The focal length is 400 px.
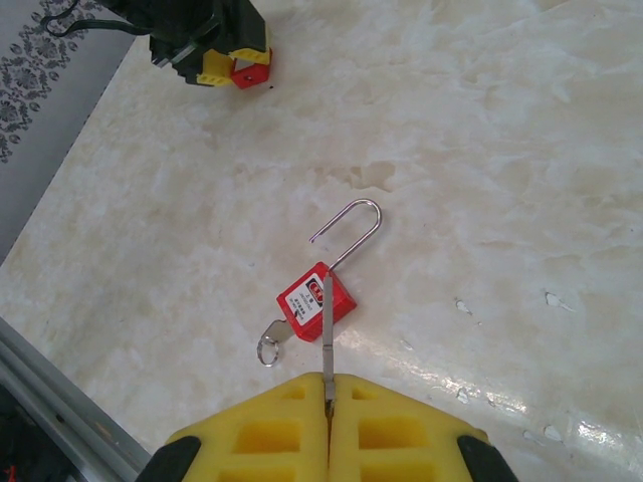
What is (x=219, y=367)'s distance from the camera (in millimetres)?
323

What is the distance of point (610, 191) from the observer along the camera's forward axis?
0.782ft

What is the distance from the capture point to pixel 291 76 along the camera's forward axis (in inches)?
16.43

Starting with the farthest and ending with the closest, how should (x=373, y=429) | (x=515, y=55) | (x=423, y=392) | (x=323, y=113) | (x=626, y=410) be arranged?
(x=323, y=113) > (x=515, y=55) > (x=423, y=392) > (x=626, y=410) > (x=373, y=429)

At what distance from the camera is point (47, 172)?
0.654 meters

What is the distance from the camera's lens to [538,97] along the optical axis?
11.10 inches

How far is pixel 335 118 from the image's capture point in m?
0.366

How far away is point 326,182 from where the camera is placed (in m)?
0.343

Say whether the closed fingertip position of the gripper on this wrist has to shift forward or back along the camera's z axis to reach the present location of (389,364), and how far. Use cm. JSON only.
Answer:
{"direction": "forward", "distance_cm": 16.8}

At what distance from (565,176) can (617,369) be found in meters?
0.120

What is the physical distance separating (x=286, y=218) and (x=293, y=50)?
0.209 meters

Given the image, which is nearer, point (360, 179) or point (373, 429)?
point (373, 429)

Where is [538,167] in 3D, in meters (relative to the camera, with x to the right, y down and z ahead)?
(0.145, -0.053, 0.264)

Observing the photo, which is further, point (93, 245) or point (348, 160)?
point (93, 245)

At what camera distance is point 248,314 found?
329 mm

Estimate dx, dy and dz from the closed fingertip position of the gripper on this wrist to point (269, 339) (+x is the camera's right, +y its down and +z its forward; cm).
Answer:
(-4.1, 3.9, 21.5)

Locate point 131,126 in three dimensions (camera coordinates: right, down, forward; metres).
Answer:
(-0.262, -0.164, 0.539)

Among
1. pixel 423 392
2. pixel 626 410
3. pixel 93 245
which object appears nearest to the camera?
pixel 626 410

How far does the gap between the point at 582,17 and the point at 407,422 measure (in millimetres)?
346

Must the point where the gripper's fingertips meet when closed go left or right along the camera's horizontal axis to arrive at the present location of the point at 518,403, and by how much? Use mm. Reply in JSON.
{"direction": "right", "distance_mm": 110}

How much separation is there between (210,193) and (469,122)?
0.255m

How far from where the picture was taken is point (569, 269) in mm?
233

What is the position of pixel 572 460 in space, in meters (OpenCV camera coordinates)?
(0.129, 0.111, 0.201)

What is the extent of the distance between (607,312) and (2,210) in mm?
776

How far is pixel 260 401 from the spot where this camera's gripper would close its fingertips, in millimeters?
21

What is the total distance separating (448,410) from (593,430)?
72 mm

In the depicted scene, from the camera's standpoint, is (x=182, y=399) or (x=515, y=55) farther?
(x=182, y=399)
